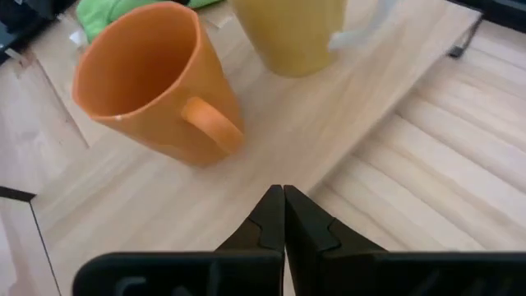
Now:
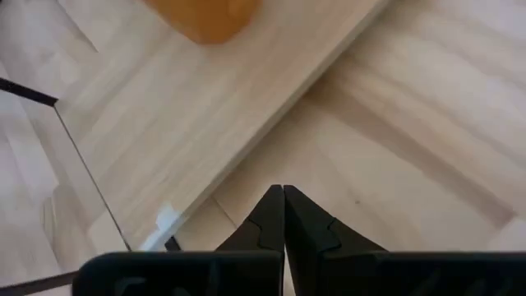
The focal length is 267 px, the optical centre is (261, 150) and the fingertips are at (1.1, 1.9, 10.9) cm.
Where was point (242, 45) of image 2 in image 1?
[232, 167]
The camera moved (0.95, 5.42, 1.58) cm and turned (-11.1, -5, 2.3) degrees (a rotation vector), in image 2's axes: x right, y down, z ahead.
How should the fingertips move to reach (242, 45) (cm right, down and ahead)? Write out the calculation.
Match in image 1: (232, 167)
Lens distortion: small
Corrected for the turn = (232, 167) rotated by (11.1, 5, -2.3) degrees = (255, 116)
Shift in y = 116 - 45 = 71 px
Pixels from centre = 116 - 150 = -34 px
Depth = (focal length * move down - pixels from centre * move ahead) / shift = (267 * 5.42 - (-34) * 1.58) / 71 = (1447.14 - (-53.72)) / 71 = 1500.86 / 71 = 21.1 cm
Right of the camera = (x - centre x) * depth / focal length = (242 - 261) * 21.1 / 267 = -1.5 cm
Down from the camera = (y - centre y) * depth / focal length = (45 - 150) * 21.1 / 267 = -8.3 cm
From the fingertips = (right, down, depth) - fingertips = (-1.5, -8.3, 21.1) - (1.1, 1.9, 10.9) = (-2.6, -10.2, 10.2) cm
If I closed now, would that point be between the fingertips? no
